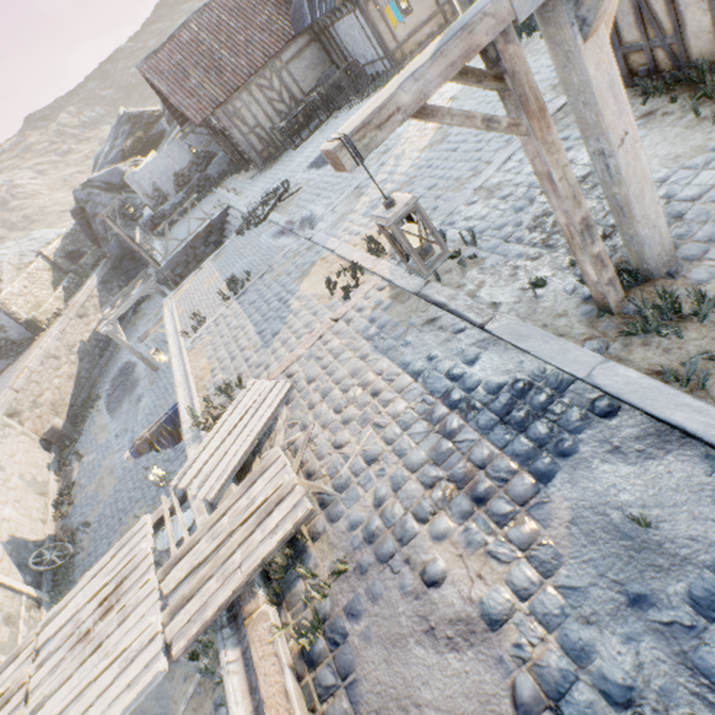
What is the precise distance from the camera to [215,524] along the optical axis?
18.4 ft

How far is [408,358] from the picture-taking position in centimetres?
593

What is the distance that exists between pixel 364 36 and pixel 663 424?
17076 millimetres

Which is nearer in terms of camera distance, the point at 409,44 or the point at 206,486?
the point at 206,486

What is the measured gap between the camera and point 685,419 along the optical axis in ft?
12.0

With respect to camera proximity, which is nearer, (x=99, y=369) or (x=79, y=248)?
(x=99, y=369)

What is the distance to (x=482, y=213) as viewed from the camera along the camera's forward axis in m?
7.08

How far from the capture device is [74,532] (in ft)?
49.8

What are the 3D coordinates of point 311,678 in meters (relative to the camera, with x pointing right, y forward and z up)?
(-0.41, 4.07, -2.67)

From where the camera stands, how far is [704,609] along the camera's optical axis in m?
3.02

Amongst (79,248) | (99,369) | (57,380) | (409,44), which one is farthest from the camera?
(79,248)

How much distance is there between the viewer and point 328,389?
255 inches

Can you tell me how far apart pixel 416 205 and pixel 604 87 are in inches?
71.2

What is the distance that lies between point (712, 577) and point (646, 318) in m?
2.19

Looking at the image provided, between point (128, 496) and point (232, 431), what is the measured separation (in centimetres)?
1007

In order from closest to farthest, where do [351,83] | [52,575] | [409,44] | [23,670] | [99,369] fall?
[23,670]
[52,575]
[409,44]
[351,83]
[99,369]

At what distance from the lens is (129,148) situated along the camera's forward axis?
113ft

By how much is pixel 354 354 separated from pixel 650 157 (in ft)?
14.4

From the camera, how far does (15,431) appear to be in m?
19.6

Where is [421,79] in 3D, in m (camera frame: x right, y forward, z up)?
(0.40, 2.89, 1.78)

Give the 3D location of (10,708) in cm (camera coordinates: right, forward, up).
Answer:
(-421, 557, -422)

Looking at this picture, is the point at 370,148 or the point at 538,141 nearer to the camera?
the point at 370,148

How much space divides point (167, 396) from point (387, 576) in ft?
51.8
